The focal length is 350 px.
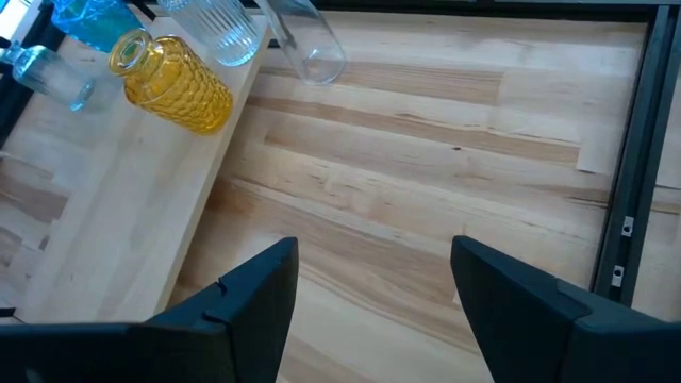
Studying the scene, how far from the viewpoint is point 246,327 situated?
0.207ft

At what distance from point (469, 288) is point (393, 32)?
1.157 feet

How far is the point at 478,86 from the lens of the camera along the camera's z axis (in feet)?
1.083

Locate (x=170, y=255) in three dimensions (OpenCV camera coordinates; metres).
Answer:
(-0.174, 0.063, 0.336)

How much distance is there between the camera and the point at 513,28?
0.335 m

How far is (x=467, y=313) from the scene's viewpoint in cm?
9.6

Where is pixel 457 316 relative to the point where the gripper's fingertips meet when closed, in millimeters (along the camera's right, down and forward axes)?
(79, 83, 171)

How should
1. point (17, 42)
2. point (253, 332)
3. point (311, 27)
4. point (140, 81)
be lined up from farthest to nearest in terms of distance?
point (17, 42) > point (311, 27) > point (140, 81) > point (253, 332)

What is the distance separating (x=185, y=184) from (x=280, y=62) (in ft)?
0.616

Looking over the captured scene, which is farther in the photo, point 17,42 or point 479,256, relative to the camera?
point 17,42

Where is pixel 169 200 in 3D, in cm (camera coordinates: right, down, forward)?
(-18.5, 0.9, 35.7)

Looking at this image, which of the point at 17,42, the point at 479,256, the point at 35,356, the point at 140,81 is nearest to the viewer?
the point at 35,356

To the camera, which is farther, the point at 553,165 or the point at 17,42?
the point at 17,42

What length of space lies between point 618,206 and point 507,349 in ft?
0.787

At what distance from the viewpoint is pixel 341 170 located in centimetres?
35.4

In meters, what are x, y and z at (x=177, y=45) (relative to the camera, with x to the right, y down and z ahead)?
(-0.151, -0.130, 0.302)

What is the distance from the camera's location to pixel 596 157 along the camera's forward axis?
27.9 cm

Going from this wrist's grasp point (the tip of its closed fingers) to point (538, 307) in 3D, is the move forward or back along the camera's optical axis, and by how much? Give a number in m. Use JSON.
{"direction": "back", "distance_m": 0.043}

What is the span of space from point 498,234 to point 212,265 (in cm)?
28.9

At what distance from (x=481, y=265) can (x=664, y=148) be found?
27.8cm

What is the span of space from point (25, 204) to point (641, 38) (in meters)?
0.789

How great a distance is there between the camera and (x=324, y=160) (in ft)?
1.193

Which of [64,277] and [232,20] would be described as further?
[64,277]

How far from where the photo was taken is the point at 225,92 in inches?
14.01

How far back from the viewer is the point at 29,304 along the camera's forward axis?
383 mm

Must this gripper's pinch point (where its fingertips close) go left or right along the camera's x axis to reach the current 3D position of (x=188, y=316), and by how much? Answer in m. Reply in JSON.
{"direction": "left", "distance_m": 0.038}

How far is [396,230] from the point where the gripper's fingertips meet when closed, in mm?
211
